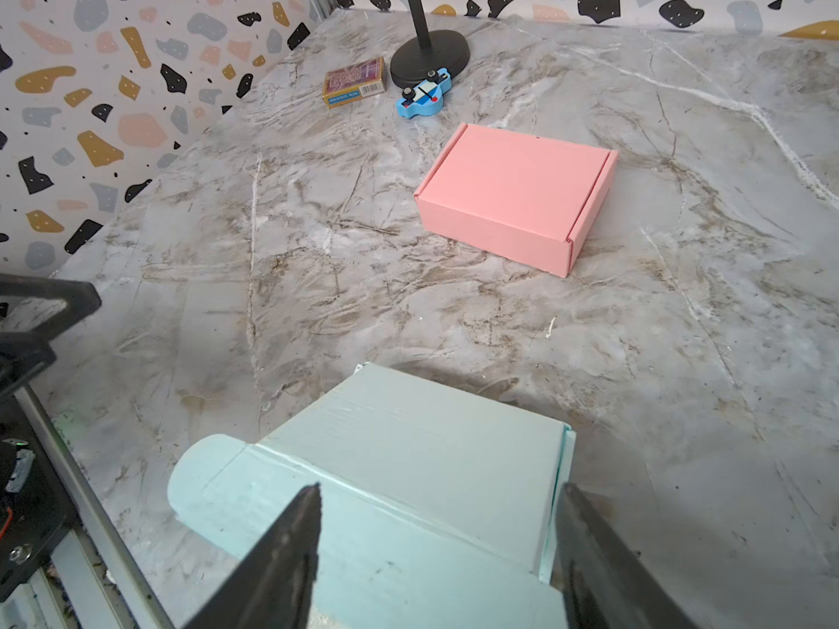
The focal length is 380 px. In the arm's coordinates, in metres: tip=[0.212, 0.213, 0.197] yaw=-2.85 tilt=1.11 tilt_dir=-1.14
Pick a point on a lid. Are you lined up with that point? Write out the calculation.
Lid: pixel (416, 440)
Where the gripper would land if it went straight down: (481, 533)
Error right in the image ≈ -0.036 m
Error up in the image ≈ 0.043 m
Image right, in the arm's axes = (cos(yaw), sin(yaw)) = (cos(-2.85), sin(-2.85)) = (-0.958, -0.287)
Image up, in the arm's axes = (-sin(yaw), cos(yaw)) = (0.287, -0.958)
Move = error right · image right + error up · image up = -0.036 · (-0.958, -0.287) + 0.043 · (0.287, -0.958) = (0.047, -0.031) m
Goal = tip + move = (0.212, 0.213) + (0.047, -0.031) = (0.259, 0.182) m
Length of the move = √(0.047² + (-0.031)²) = 0.056 m
Lined up (within 0.02 m)? 0.056 ≥ 0.02, so no
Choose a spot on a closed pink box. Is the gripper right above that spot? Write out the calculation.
Closed pink box: pixel (514, 192)
Where the gripper would land if it went straight down: (481, 533)
Error right in the image ≈ 0.039 m
Error up in the image ≈ 0.240 m
Image right, in the arm's axes = (cos(yaw), sin(yaw)) = (cos(-2.85), sin(-2.85)) = (-0.958, -0.287)
Image up, in the arm's axes = (-sin(yaw), cos(yaw)) = (0.287, -0.958)
Move = error right · image right + error up · image up = 0.039 · (-0.958, -0.287) + 0.240 · (0.287, -0.958) = (0.032, -0.241) m
Goal = tip + move = (0.212, 0.213) + (0.032, -0.241) = (0.244, -0.028) m
Length of the move = √(0.032² + (-0.241)²) = 0.243 m
Lined up (within 0.02 m)? 0.243 ≥ 0.02, so no
